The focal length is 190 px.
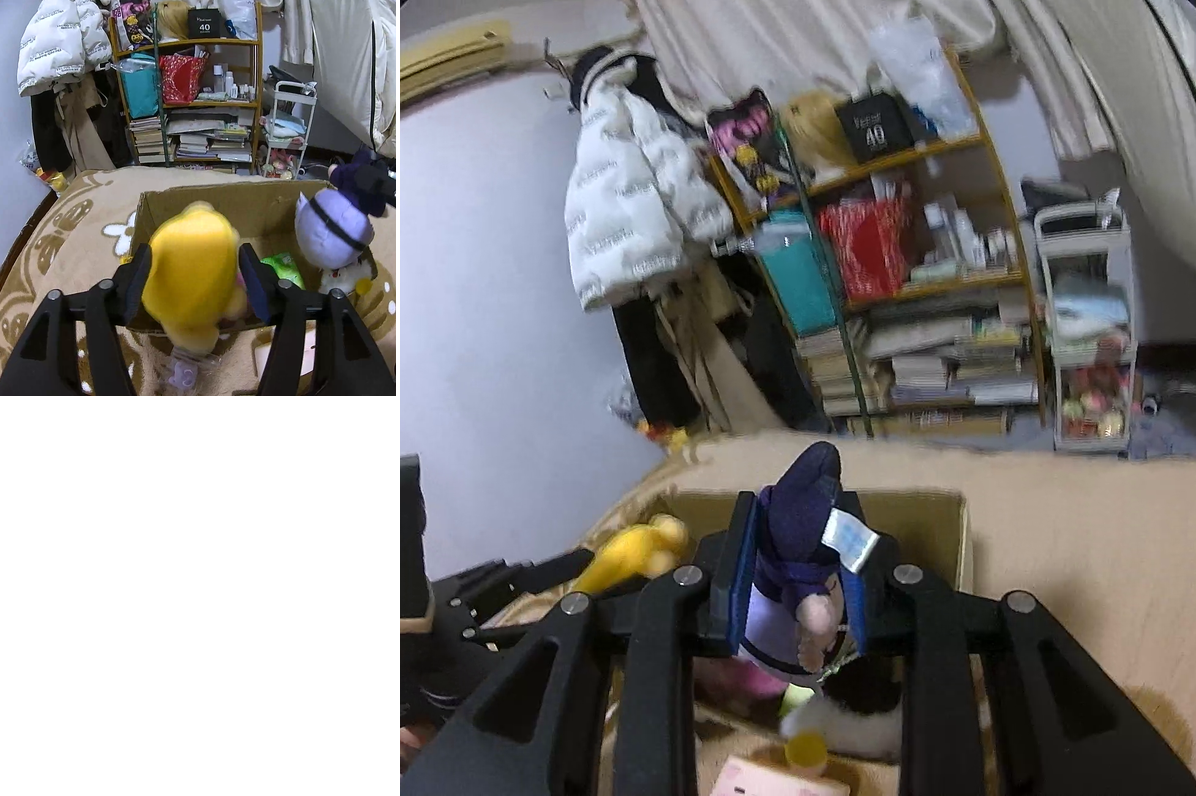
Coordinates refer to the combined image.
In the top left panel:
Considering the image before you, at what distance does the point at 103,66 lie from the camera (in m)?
0.62

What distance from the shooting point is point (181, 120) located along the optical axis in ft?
3.15

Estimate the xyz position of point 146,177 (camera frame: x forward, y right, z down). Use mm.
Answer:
(425, -119, -48)

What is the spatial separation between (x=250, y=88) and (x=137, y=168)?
2.444 feet

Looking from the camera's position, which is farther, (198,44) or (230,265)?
(198,44)

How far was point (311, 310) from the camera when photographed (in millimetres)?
58

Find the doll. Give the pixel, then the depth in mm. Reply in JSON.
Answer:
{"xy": [332, 232], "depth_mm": 116}

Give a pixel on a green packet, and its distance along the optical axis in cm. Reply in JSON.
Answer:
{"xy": [282, 267], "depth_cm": 20.5}

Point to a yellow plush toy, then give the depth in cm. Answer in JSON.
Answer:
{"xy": [191, 274], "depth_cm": 10.6}

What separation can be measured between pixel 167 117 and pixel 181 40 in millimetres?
433

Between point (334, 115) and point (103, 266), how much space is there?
1.03 metres

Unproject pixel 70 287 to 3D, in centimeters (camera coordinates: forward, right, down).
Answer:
(21.9, -19.9, 14.0)

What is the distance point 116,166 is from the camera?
42.74 inches

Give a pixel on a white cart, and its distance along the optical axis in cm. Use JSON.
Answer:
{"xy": [289, 131], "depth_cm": 74.6}

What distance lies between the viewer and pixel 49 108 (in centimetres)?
61.6

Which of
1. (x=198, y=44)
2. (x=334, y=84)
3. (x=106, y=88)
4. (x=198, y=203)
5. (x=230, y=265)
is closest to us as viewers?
(x=230, y=265)

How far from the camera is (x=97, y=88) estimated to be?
0.80m

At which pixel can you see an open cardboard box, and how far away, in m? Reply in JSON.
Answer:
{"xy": [228, 201], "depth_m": 0.226}

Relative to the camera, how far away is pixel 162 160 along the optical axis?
1.03m

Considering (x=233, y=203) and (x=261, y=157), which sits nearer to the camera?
(x=233, y=203)

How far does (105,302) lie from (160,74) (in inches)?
36.29

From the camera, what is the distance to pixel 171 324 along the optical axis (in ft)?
0.33
